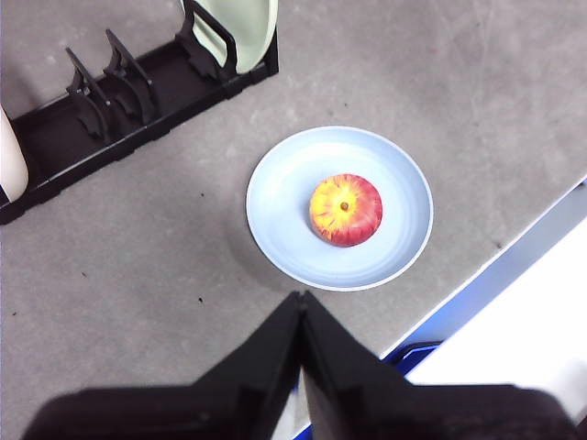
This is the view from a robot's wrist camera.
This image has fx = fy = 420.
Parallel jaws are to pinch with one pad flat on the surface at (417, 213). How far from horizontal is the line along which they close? about 64 deg
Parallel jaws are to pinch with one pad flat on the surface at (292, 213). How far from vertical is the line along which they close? about 2 deg
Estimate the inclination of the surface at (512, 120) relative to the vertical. about 90 deg
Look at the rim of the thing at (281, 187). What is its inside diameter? about 18.7 cm
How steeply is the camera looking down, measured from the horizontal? about 64 deg
